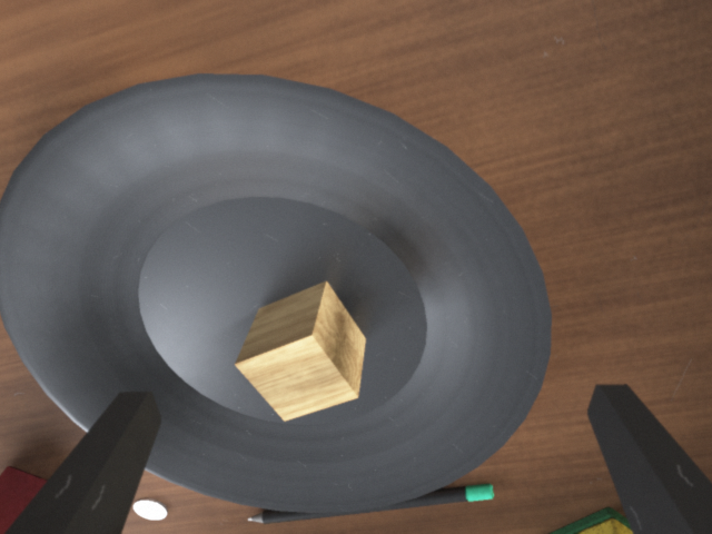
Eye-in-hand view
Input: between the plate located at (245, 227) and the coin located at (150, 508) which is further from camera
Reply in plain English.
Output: Comparing the coin located at (150, 508) and the plate located at (245, 227), the more distant object is the coin.
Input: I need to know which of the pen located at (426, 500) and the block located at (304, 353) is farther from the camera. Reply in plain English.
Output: Of the pen located at (426, 500) and the block located at (304, 353), the one sitting further away is the pen.
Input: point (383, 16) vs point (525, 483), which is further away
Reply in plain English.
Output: Comparing point (525, 483) and point (383, 16), the more distant object is point (525, 483).
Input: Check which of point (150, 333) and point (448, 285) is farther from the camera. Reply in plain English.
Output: Comparing point (448, 285) and point (150, 333), the more distant object is point (150, 333).
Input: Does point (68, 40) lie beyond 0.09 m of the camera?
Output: Yep.
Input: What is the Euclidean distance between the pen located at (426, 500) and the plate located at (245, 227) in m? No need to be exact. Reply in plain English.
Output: A string stretched from the pen located at (426, 500) to the plate located at (245, 227) would measure 0.19 m.
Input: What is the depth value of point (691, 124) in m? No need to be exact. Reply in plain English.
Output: From where the picture was taken, point (691, 124) is about 0.16 m away.
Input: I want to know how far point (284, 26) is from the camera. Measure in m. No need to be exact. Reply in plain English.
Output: The scene depth at point (284, 26) is 0.16 m.
